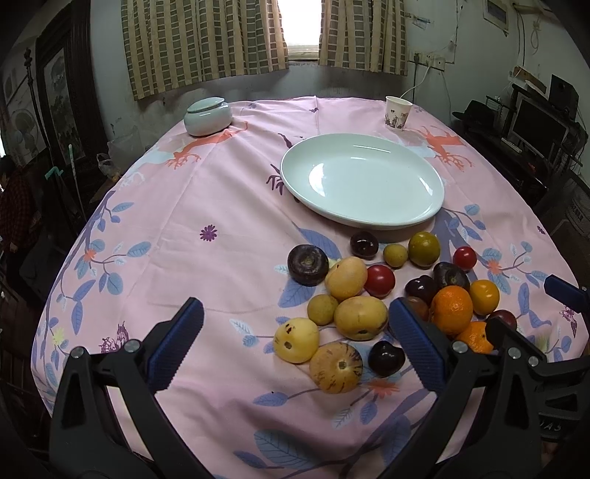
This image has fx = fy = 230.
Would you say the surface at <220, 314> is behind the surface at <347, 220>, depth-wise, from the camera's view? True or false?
false
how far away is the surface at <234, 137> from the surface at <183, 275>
0.365 m
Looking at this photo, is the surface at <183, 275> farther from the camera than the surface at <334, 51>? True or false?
false
